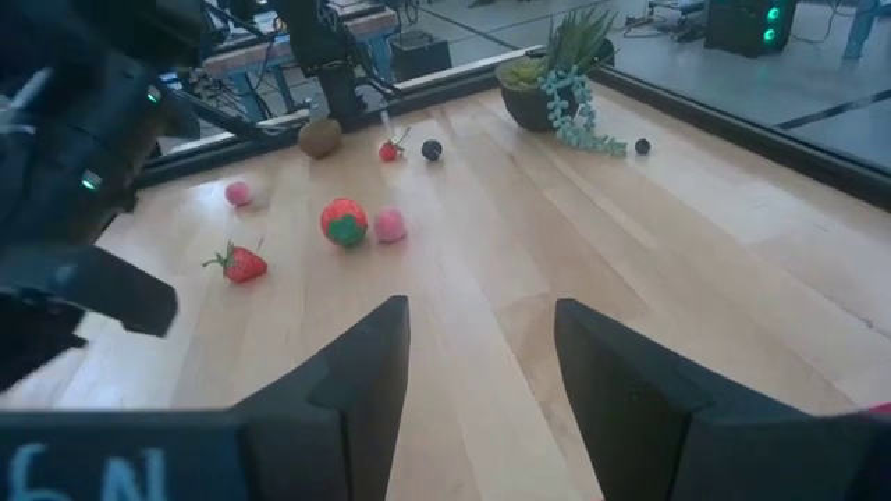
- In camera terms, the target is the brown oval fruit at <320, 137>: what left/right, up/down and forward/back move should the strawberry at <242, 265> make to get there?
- 1.4 cm right / 16.5 cm up / 20.7 cm forward
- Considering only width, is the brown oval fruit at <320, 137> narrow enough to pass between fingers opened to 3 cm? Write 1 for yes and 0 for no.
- 0
